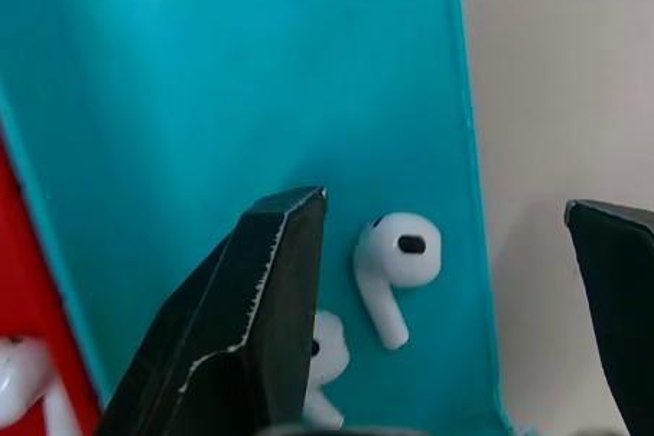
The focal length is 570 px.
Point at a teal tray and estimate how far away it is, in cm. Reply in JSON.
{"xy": [243, 46], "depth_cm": 9.9}
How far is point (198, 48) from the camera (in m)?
0.098
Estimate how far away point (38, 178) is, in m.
0.078
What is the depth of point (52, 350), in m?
0.088
